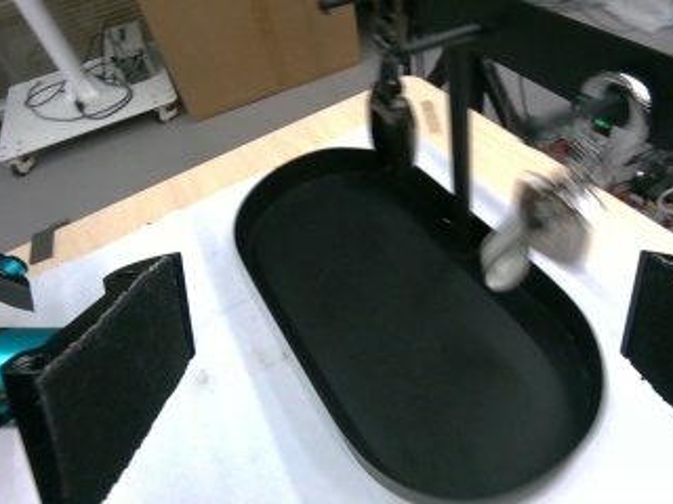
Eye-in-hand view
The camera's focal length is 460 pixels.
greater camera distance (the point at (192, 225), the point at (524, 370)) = the point at (192, 225)
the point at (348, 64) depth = 1912 mm
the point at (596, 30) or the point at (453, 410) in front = the point at (596, 30)
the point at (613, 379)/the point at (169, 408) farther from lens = the point at (169, 408)
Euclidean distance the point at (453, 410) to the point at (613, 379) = 94 mm
